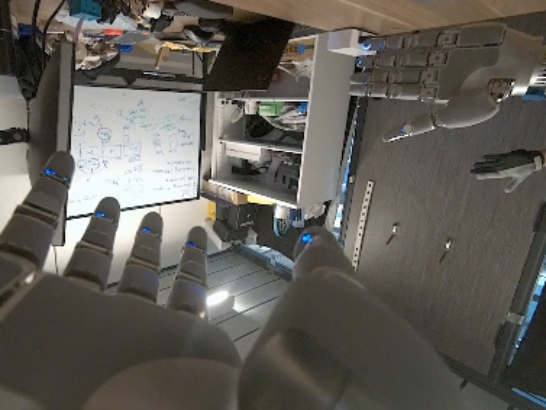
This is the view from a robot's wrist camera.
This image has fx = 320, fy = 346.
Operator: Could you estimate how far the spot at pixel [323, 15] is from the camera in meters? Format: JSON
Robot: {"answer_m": 0.81}
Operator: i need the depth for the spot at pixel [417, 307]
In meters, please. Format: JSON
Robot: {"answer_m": 2.45}
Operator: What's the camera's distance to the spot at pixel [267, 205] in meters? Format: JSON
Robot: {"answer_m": 2.82}
